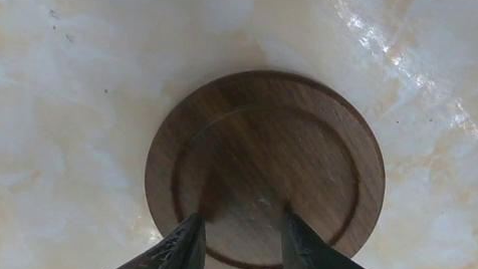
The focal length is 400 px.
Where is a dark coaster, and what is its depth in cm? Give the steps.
Position in the image: (264, 160)
Edge pixels: (157, 226), (370, 129)
Apparent span = sqrt((370 - 157)**2 + (226 - 129)**2) = 234 px
Actual span ~ 8.9 cm
Depth = focal length * actual span / apparent span = 400 * 8.9 / 234 = 15.2 cm
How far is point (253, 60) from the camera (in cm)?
13.6
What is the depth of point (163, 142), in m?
0.143
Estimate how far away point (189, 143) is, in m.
0.143
